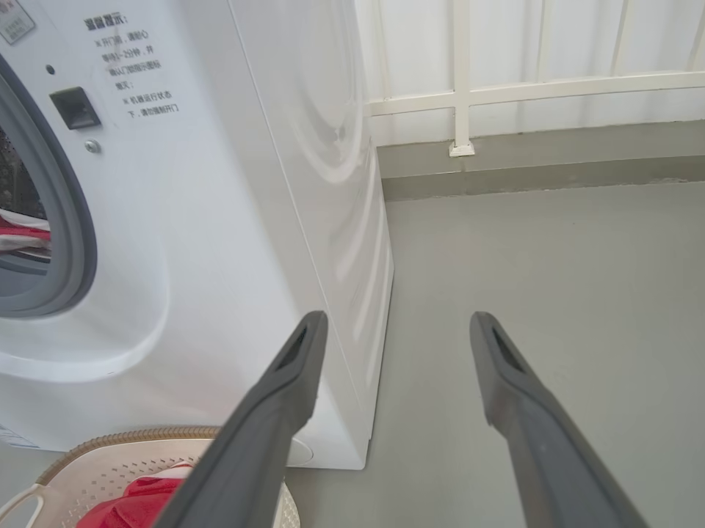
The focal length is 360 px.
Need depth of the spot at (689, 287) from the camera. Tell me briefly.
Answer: The spot at (689, 287) has a depth from the camera of 58.9 cm.
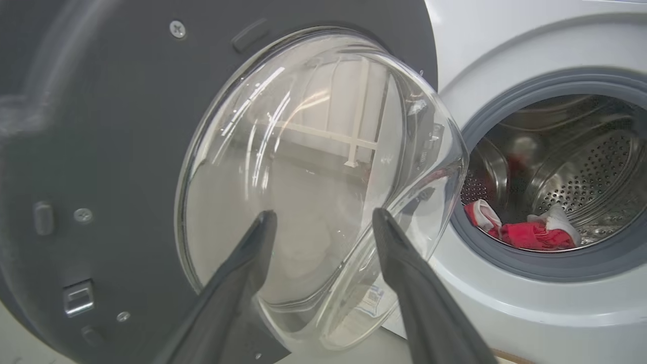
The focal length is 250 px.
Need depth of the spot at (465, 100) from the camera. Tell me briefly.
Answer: The spot at (465, 100) has a depth from the camera of 38.7 cm.
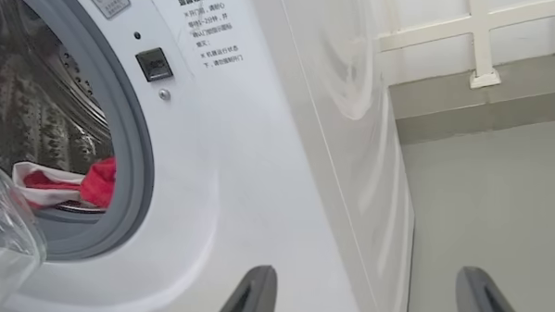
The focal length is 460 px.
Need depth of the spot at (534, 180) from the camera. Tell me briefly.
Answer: The spot at (534, 180) has a depth from the camera of 83.7 cm.
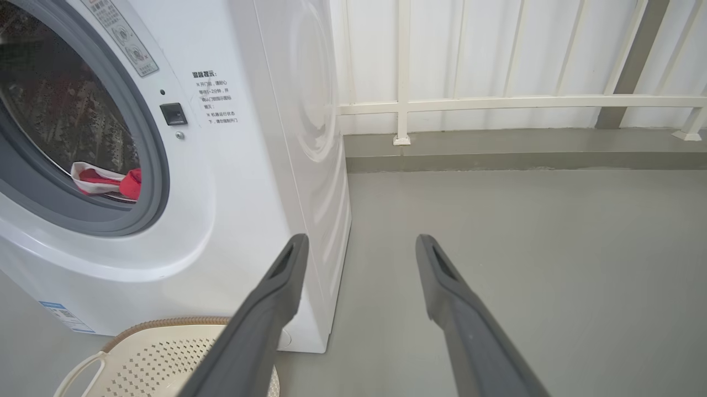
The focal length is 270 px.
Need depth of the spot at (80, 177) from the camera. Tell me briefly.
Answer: The spot at (80, 177) has a depth from the camera of 44.1 cm.
